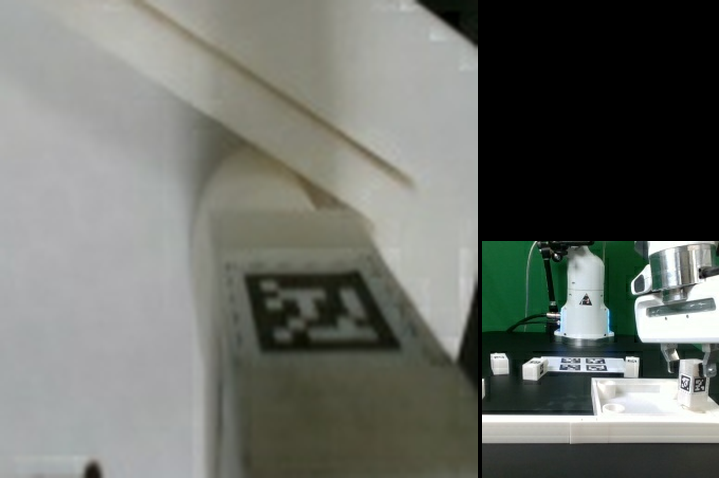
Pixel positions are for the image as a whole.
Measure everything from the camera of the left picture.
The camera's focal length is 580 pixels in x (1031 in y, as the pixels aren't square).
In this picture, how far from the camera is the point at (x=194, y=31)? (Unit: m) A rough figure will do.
Somewhere near 0.12 m.

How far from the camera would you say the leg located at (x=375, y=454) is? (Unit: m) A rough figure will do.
Close to 0.07 m.

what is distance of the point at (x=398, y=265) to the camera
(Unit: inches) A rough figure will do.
About 5 in.

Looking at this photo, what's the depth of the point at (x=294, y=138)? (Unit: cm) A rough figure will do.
It's 12 cm away.

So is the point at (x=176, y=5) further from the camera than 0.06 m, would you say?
Yes

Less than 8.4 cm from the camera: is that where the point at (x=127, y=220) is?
No

